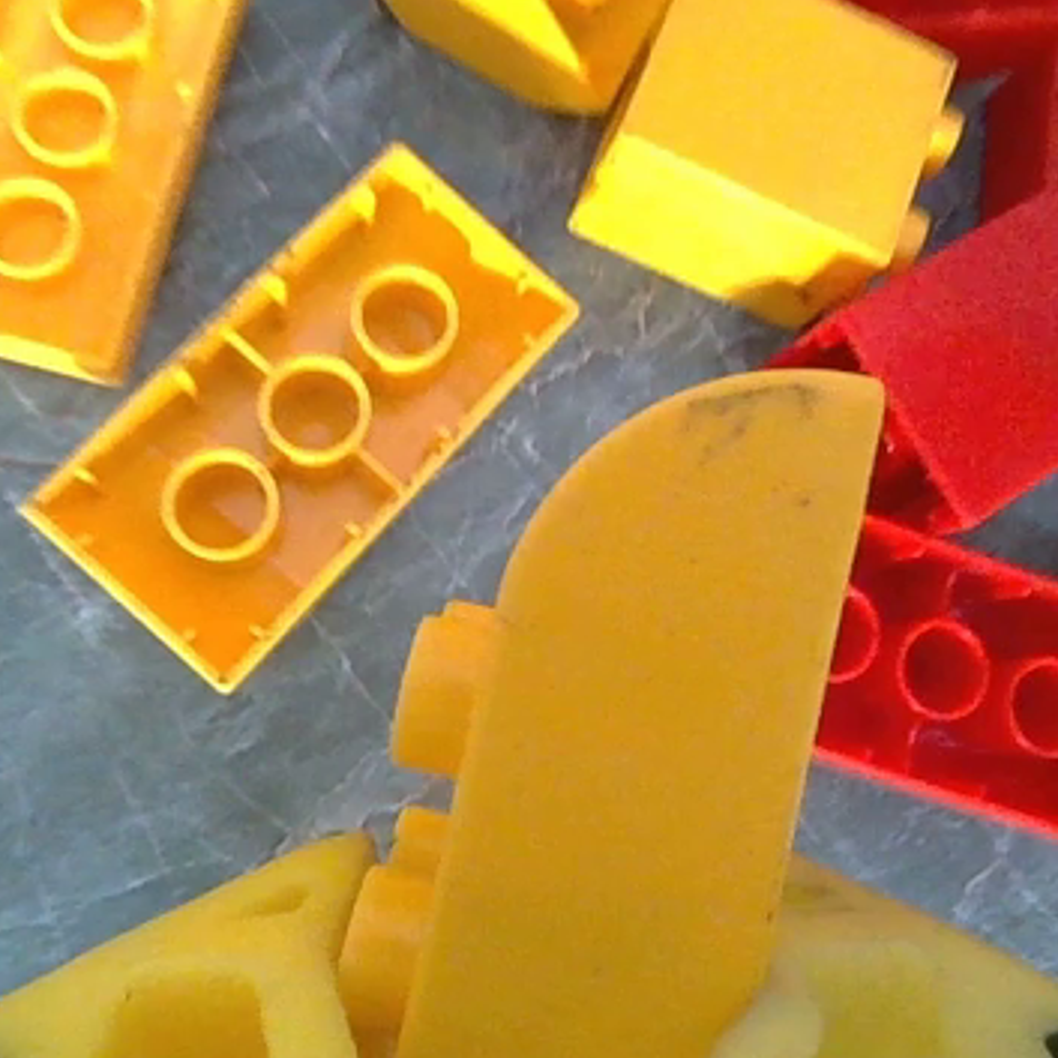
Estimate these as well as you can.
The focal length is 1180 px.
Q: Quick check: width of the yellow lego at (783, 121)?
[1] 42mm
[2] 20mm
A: 1
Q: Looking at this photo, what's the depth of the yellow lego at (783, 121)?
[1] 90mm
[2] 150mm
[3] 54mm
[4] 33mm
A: 2
